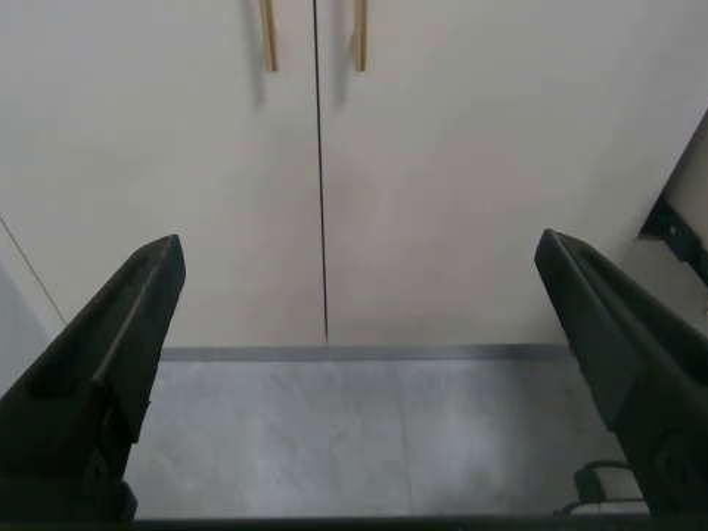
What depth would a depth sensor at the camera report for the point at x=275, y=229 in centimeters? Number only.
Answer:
59.8
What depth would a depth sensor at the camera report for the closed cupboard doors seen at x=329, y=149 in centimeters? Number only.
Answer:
52.6
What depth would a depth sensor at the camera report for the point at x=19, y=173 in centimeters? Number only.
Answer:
51.1
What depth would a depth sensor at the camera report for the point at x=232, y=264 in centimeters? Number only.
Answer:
63.4
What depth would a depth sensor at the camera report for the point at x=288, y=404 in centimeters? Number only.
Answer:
80.7
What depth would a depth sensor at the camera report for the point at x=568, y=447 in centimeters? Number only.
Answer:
76.9
